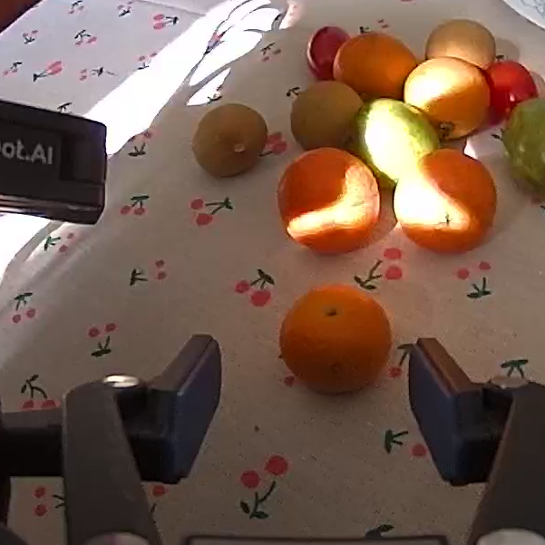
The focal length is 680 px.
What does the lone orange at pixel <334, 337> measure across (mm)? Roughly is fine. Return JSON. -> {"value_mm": 30}
